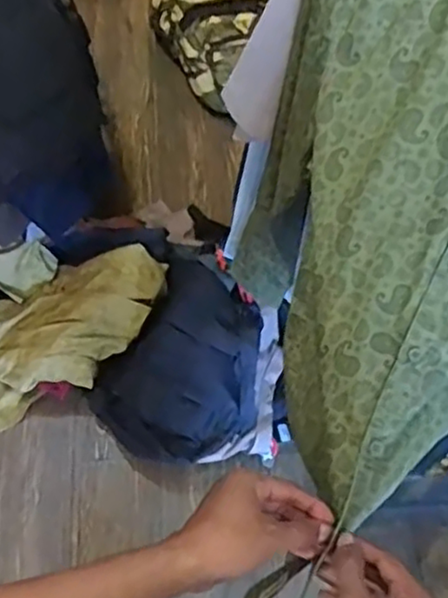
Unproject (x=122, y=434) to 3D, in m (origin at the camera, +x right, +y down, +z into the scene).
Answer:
(-0.223, 0.297, 1.442)

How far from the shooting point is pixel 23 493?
1.415 m

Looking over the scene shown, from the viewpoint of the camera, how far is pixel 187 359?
4.502 feet

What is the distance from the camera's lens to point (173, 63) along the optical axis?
1.997 m

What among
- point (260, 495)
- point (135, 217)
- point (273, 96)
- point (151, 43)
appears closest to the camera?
point (260, 495)

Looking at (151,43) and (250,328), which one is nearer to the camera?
(250,328)

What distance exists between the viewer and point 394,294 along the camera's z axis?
59.0cm

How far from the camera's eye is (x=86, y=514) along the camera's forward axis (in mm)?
1400

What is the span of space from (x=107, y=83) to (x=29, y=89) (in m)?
0.773

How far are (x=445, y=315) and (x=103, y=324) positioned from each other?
38.13 inches

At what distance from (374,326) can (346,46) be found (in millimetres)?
277

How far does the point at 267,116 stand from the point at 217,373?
2.105 ft

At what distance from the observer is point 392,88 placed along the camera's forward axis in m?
0.643

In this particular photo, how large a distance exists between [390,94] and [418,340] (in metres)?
0.231

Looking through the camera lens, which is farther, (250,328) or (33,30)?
(250,328)

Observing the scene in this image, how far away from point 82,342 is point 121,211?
0.399 metres

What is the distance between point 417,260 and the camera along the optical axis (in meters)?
0.590

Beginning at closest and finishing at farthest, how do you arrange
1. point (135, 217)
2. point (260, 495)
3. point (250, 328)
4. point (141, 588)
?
point (141, 588) < point (260, 495) < point (250, 328) < point (135, 217)

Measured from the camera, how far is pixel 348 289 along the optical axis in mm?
610

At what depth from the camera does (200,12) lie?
5.985ft

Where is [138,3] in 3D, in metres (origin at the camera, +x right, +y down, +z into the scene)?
(-0.257, -0.868, 2.081)

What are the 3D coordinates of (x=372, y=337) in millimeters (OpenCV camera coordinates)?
(127, 34, 583)

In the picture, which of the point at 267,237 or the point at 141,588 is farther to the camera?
the point at 267,237
